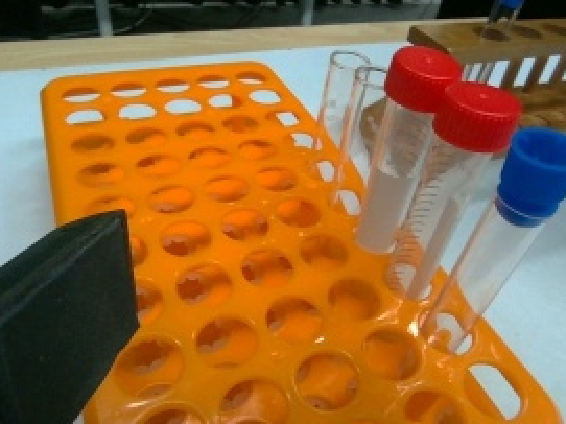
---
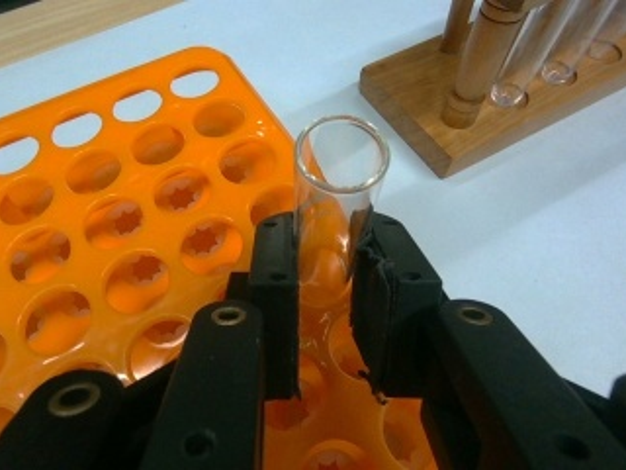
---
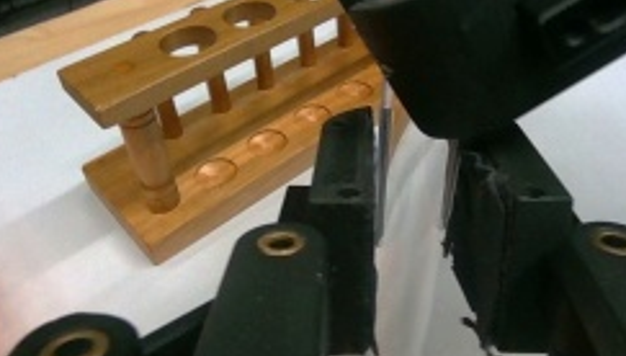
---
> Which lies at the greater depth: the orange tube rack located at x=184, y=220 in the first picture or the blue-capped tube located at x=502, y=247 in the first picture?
orange tube rack
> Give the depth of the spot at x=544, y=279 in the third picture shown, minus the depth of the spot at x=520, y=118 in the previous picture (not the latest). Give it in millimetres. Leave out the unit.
-116
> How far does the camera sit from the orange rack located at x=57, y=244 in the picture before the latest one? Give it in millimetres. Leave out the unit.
122
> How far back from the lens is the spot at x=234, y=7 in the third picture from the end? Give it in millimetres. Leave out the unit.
2174
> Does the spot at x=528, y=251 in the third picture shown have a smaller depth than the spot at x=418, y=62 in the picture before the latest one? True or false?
true
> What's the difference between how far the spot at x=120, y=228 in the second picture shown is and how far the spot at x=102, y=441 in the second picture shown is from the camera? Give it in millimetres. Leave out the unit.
76
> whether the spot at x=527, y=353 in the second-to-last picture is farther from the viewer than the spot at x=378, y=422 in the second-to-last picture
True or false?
false
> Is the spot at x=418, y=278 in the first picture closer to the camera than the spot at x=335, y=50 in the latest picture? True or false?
true
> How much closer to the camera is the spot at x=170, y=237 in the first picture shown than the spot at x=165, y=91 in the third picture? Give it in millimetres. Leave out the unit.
36
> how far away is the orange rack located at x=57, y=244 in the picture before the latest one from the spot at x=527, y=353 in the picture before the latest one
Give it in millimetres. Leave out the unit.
123
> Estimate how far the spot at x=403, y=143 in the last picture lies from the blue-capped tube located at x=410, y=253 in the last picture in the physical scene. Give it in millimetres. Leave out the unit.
20
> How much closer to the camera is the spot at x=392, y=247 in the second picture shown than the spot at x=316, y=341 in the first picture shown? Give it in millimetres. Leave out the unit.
55
